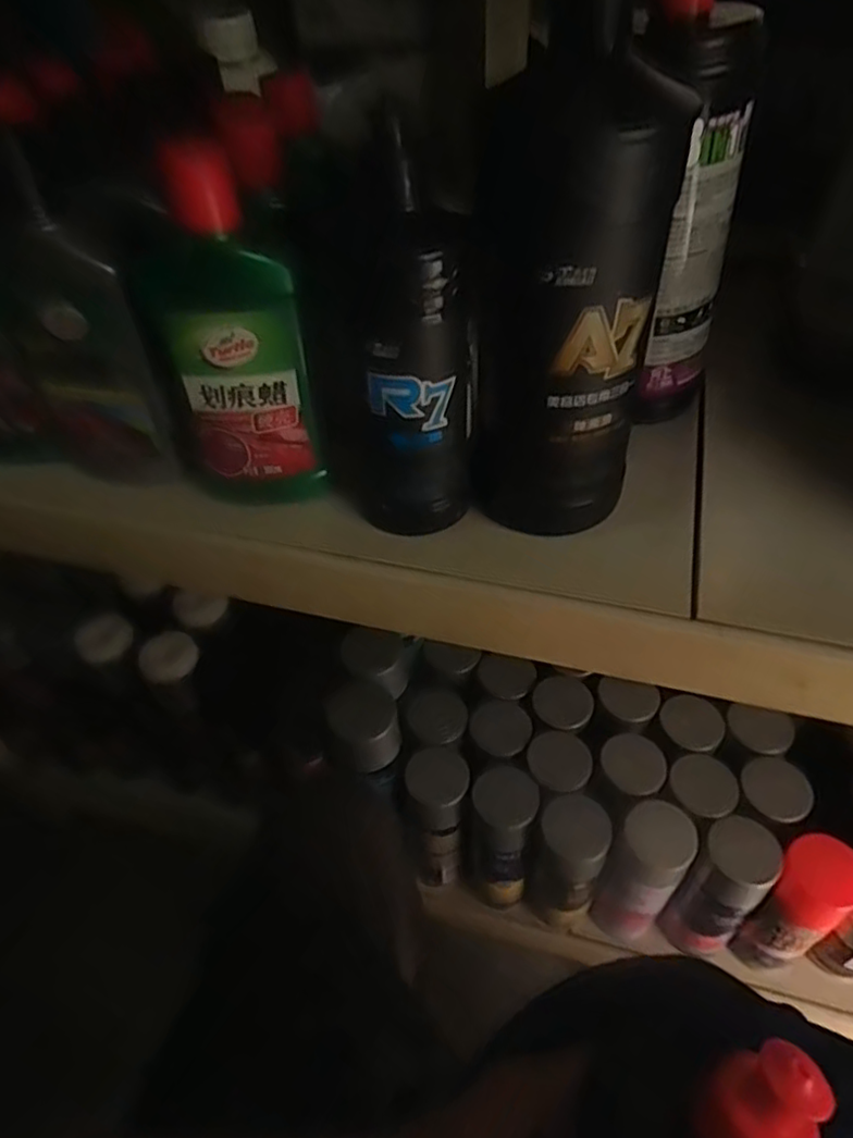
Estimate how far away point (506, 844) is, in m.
0.672
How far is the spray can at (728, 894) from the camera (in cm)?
65.6
